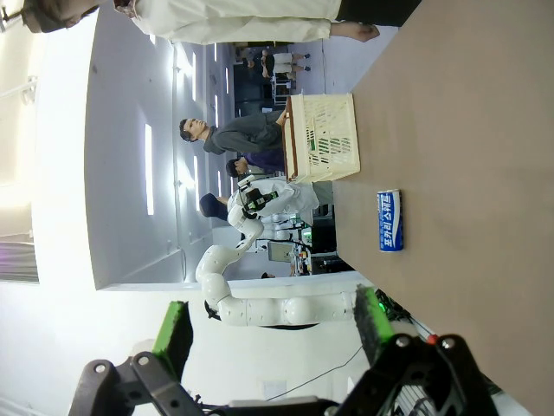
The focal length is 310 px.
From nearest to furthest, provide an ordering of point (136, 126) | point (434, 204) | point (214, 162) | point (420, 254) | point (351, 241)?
point (434, 204) < point (420, 254) < point (351, 241) < point (136, 126) < point (214, 162)

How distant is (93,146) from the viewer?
2218 millimetres

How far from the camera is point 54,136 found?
202.2 cm

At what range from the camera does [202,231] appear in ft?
17.11

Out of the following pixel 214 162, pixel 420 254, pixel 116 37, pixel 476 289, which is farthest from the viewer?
pixel 214 162

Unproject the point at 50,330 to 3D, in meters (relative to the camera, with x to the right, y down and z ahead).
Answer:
(-2.041, 1.050, 2.125)

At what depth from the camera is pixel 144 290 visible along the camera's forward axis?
211.9cm

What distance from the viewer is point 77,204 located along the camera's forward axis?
209.4cm

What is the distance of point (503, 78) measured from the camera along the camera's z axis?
0.906ft

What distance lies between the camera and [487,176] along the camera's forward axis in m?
0.34

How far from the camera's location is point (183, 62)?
4.33 meters

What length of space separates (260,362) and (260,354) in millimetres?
77

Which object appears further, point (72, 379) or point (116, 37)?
point (116, 37)

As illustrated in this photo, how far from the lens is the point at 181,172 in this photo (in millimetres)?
4340

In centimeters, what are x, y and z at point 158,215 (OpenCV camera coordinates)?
(-140.1, 1.5, 350.0)

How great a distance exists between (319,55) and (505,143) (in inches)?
192.82

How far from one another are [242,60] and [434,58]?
6748 mm

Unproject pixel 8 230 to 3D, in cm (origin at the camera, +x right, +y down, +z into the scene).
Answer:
(-268.8, 16.0, 225.7)

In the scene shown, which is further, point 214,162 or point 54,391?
point 214,162

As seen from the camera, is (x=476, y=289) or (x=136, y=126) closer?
(x=476, y=289)

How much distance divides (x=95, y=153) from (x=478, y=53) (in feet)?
8.71

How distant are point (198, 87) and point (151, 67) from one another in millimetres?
1893

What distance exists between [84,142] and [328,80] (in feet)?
11.26
